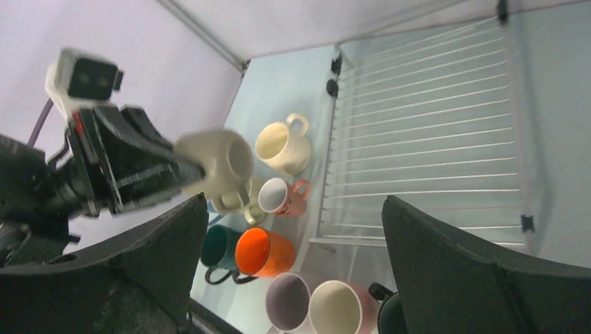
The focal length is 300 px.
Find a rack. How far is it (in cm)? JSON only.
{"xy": [425, 140], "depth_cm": 53.7}
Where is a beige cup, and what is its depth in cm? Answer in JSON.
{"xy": [284, 153], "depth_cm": 61.5}
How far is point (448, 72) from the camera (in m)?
0.562
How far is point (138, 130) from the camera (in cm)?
28.6
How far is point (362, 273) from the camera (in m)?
0.514
